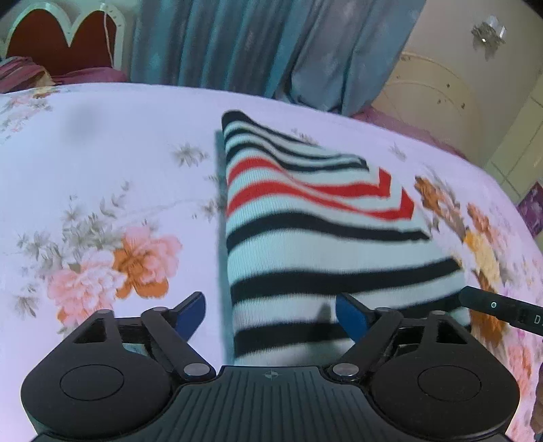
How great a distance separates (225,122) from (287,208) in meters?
0.161

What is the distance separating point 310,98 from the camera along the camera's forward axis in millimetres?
1297

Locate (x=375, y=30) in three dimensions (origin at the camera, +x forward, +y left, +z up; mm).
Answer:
(1005, -593, 1161)

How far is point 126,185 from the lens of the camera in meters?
0.237

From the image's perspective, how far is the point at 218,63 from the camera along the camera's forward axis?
3.709ft

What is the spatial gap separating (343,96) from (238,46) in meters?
0.675

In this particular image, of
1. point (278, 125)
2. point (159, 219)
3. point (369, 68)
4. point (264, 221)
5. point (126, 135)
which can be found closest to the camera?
point (264, 221)

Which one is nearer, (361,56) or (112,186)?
(112,186)

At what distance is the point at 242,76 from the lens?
3.992 ft

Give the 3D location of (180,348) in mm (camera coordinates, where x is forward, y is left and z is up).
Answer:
(71, 29, -36)

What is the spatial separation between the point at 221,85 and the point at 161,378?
59.18 inches

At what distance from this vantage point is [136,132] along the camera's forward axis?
0.293 metres

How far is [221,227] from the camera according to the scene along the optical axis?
0.238 metres

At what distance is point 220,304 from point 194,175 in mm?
153

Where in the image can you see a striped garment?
[305, 238]

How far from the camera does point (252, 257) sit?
172mm

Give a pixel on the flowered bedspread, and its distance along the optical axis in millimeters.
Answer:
(101,143), 263 millimeters

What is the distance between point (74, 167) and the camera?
0.747 ft

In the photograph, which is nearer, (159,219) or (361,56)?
(159,219)
